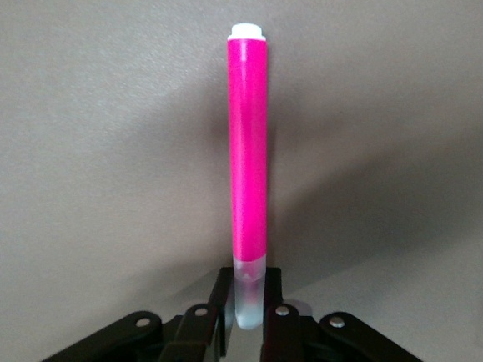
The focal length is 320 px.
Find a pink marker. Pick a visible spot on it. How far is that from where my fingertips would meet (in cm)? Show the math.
Where the fingertips would meet: pixel (249, 287), depth ≈ 16.4 cm
Pink marker: pixel (247, 44), depth ≈ 11.8 cm
Ahead = object depth - fingertip depth = 11.8 - 16.4 = -4.6 cm
Right of the fingertips ≈ 0.2 cm
Down from the fingertips ≈ -10.6 cm
Straight-line distance = √(ahead² + right² + down²) = √((-4.6)² + 0.2² + (-10.6)²) = 11.6 cm
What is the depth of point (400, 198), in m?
0.156
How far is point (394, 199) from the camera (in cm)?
15.6
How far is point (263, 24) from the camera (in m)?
0.133
